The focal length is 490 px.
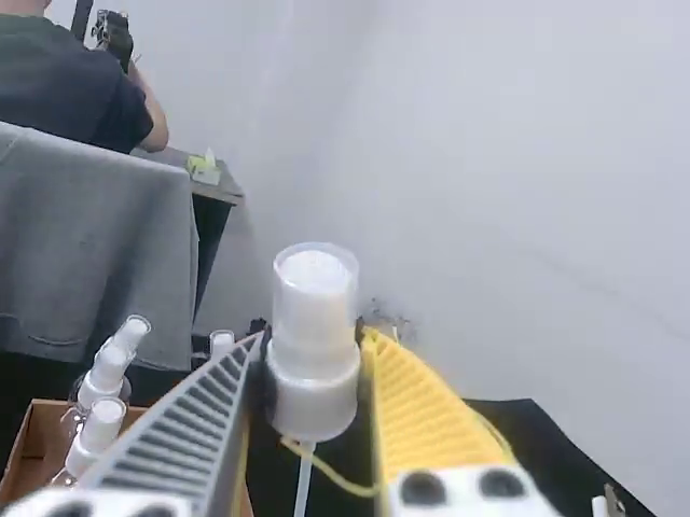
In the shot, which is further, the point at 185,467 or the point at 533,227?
the point at 533,227

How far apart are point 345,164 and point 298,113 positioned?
32.2 cm

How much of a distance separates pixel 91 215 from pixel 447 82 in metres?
0.775

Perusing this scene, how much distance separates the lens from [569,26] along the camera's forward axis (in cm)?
84.8

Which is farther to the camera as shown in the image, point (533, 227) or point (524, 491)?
point (533, 227)

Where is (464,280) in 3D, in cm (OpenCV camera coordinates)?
(25.3, 5.4, 94.2)

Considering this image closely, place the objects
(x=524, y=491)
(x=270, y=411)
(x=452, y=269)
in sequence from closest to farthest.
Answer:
(x=524, y=491) < (x=270, y=411) < (x=452, y=269)

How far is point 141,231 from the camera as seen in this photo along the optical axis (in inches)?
25.07

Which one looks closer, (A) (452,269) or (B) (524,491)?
(B) (524,491)

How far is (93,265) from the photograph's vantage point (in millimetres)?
617

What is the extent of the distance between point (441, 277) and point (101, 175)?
654 mm

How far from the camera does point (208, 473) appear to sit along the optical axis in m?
0.080

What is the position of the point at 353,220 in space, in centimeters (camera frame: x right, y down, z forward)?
(5.2, -8.1, 123.3)

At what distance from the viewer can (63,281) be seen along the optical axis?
1.994 feet

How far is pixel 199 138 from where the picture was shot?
170.0 centimetres

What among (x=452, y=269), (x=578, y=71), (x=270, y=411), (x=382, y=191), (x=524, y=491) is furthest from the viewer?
(x=382, y=191)

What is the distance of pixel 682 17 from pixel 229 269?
139.3 centimetres

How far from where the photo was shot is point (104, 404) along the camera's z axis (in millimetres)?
256

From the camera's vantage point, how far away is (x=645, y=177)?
720mm

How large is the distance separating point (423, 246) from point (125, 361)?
81.1 centimetres

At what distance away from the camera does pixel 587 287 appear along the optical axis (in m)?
0.762

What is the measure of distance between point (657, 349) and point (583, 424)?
157mm

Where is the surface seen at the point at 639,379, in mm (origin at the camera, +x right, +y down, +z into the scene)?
(430, 178, 688)
